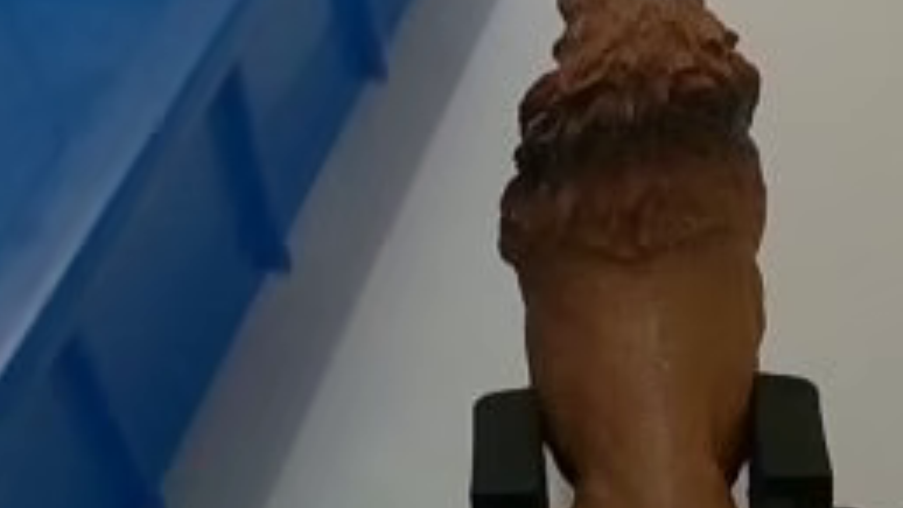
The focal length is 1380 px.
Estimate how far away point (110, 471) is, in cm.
18.8
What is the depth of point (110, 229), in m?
0.160
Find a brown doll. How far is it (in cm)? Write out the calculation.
Position in the image: (638, 197)
Edge pixels: (526, 330), (760, 337)
Size in the image = sqrt((760 - 526)^2 + (337 - 330)^2) = 234 px
Actual size ≈ 2.8 cm
Distance = focal length * actual size / size in the image = 1380 * 2.8 / 234 = 16.5 cm
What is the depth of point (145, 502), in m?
0.202
